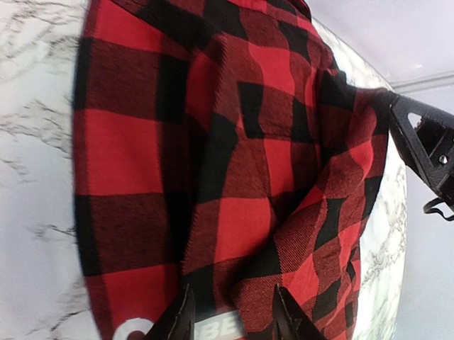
the flannel seen at [230, 154] along-axis offset from the fingertips	43 millimetres
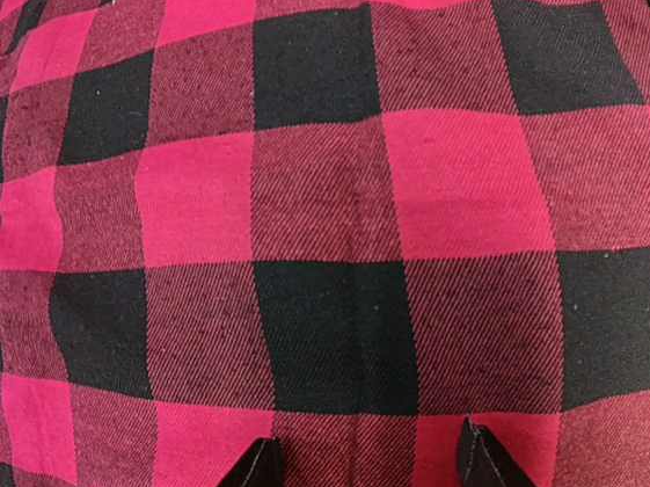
the flannel seen at [341, 217] along-axis offset from the fingertips	38 millimetres
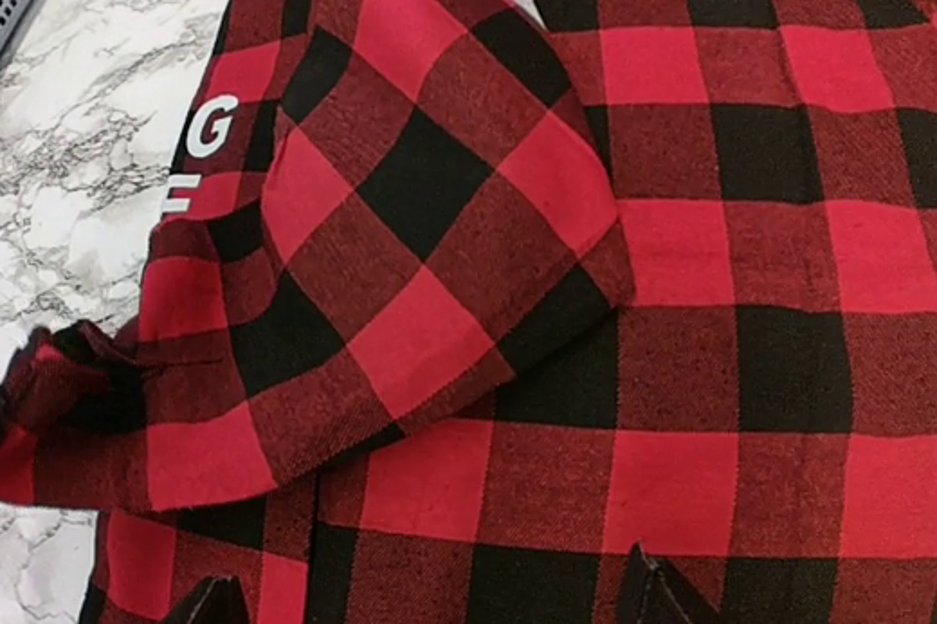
the flannel shirt seen at [404, 397] along-axis offset from the fingertips	92 millimetres
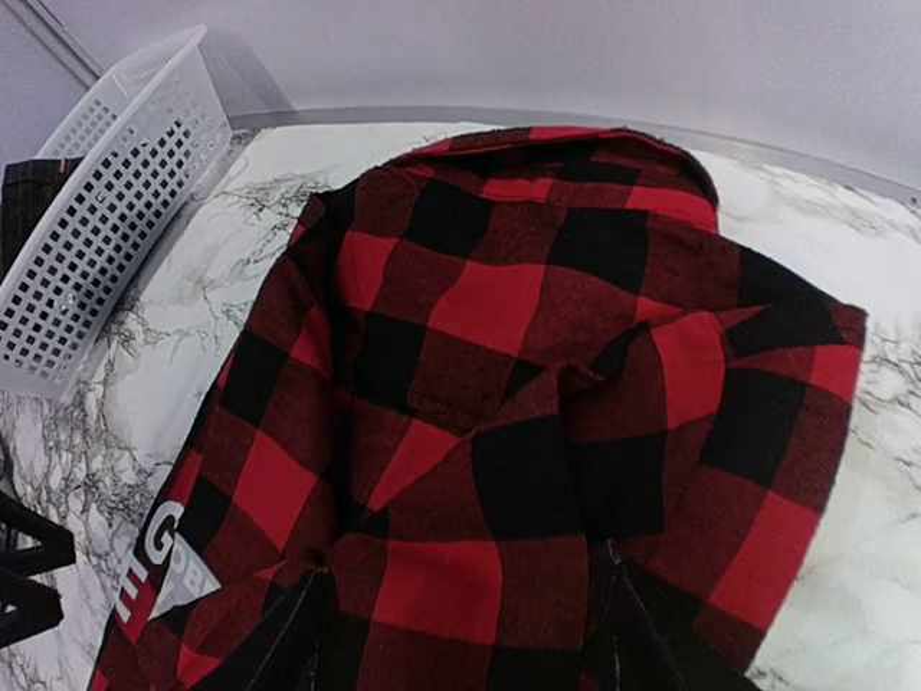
the flannel seen at [515, 317] along-axis offset from the fingertips	114 millimetres
